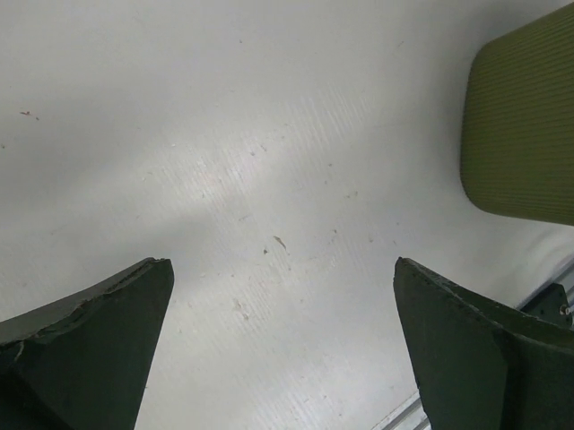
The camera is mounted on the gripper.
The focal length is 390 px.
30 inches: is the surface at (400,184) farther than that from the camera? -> no
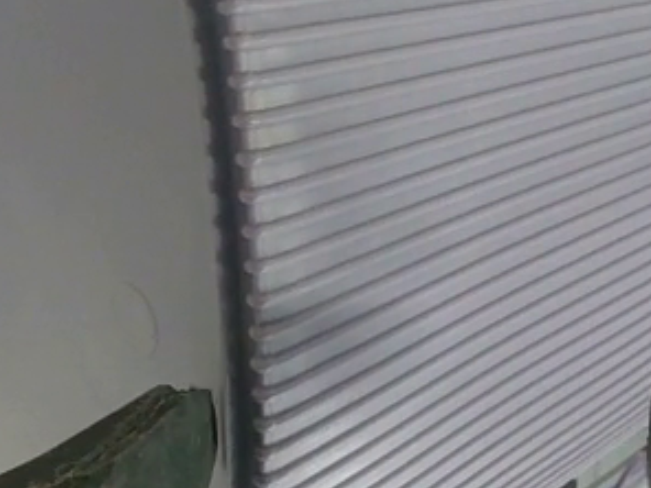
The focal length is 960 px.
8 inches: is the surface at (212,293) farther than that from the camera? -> no
